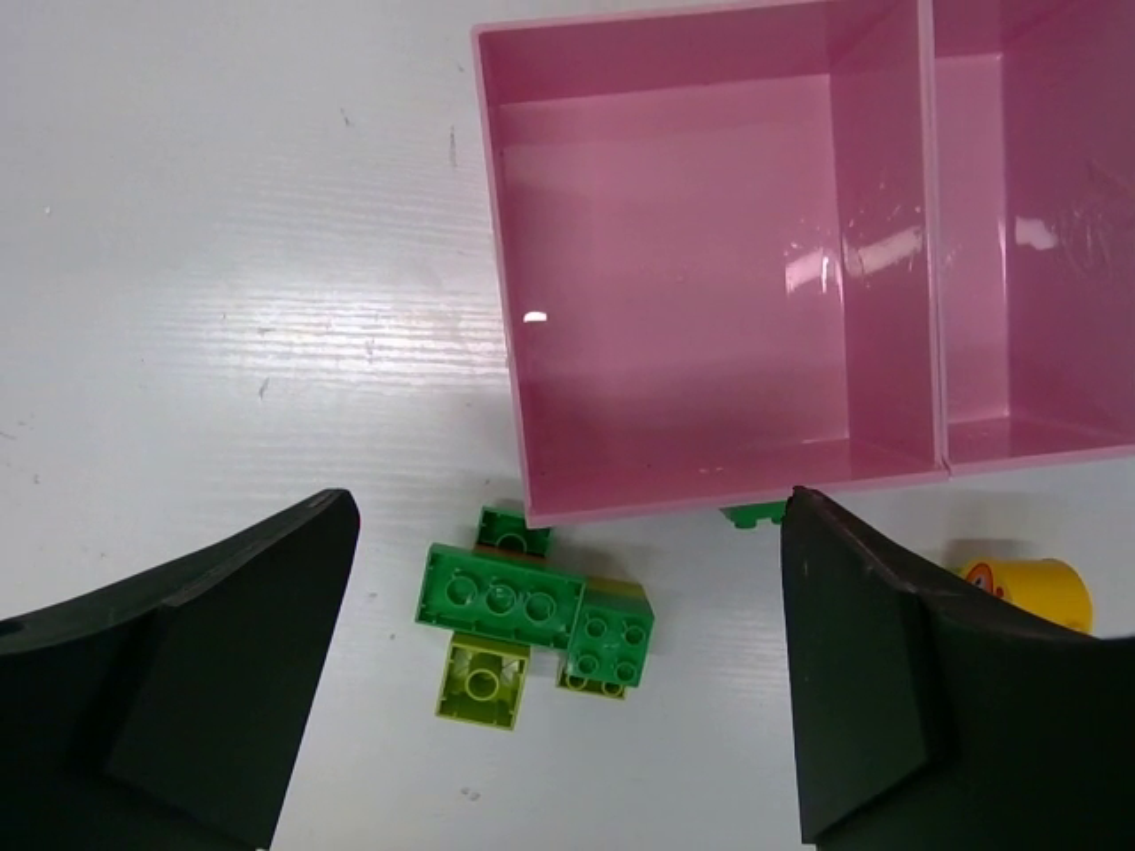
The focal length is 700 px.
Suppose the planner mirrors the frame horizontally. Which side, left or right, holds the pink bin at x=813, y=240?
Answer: left
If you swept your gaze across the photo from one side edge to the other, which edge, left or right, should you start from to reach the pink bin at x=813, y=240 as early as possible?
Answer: right
